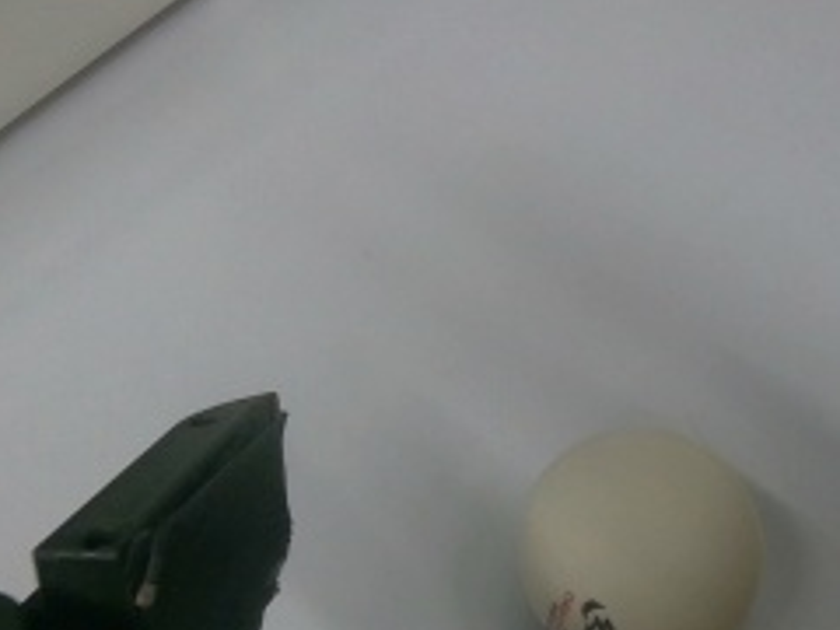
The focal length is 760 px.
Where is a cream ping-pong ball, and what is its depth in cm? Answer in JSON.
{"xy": [642, 551], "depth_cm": 11.2}
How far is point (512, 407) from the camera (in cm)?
16.6
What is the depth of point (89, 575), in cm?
6.4
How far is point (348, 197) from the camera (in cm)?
19.8
